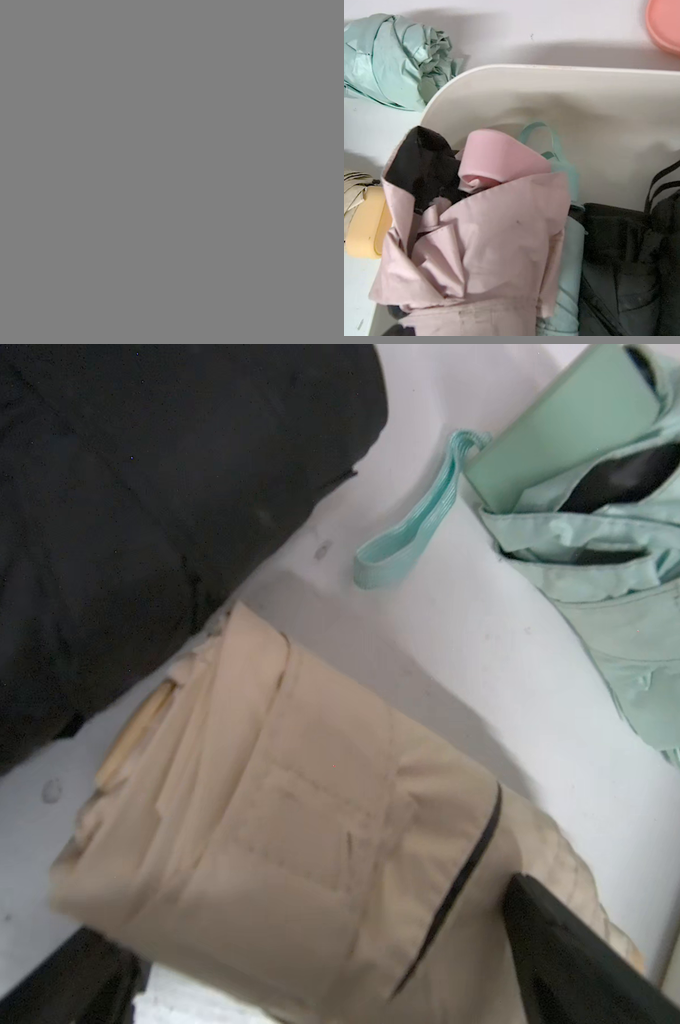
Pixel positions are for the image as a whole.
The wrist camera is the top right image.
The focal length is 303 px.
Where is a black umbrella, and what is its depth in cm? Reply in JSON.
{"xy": [677, 274], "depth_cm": 16.7}
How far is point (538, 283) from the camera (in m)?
0.14
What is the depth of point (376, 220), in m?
0.23
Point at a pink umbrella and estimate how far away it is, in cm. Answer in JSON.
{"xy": [481, 255], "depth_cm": 13.2}
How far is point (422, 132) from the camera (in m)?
0.15
